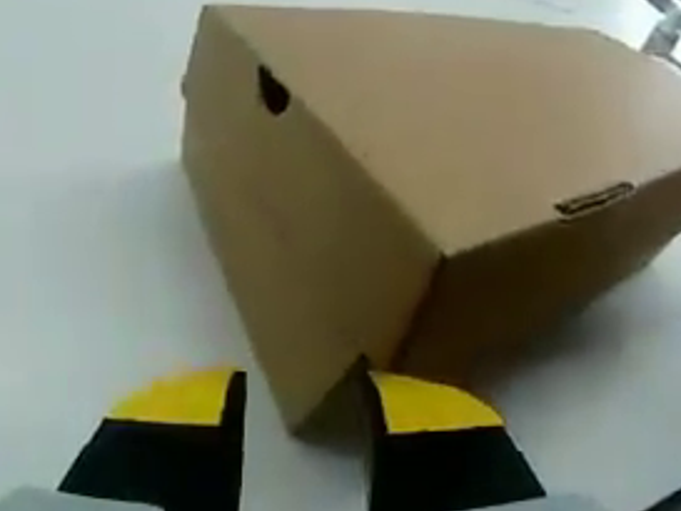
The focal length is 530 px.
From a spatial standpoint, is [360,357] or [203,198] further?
[203,198]

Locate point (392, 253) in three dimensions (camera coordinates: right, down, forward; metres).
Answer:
(0.012, 0.000, 0.118)

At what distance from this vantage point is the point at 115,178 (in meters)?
0.237

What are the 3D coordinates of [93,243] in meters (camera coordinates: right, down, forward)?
(-0.107, -0.002, 0.213)

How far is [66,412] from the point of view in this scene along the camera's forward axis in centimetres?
16.9

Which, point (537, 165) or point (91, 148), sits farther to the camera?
point (91, 148)

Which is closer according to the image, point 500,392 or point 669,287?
point 500,392

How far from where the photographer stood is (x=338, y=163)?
0.432 feet

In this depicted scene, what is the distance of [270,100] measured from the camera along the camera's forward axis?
0.521ft

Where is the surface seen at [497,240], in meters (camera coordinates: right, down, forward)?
(0.034, -0.002, 0.113)

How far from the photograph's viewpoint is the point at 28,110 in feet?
0.789

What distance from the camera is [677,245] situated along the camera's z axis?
14.29 inches

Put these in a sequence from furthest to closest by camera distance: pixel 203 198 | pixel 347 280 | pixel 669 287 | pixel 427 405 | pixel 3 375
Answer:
pixel 669 287 > pixel 203 198 > pixel 3 375 > pixel 347 280 > pixel 427 405

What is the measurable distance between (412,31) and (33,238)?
0.613 ft

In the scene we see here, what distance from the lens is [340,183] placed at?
0.434 feet

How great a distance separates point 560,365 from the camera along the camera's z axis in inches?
10.12

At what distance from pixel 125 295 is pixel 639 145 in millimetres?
208

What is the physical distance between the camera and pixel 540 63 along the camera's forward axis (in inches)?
8.43

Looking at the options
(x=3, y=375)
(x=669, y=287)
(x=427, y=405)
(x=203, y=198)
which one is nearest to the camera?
(x=427, y=405)

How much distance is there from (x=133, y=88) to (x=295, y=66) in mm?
161

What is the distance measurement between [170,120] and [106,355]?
0.463ft

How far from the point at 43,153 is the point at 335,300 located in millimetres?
178

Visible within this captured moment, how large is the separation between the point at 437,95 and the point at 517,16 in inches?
18.78
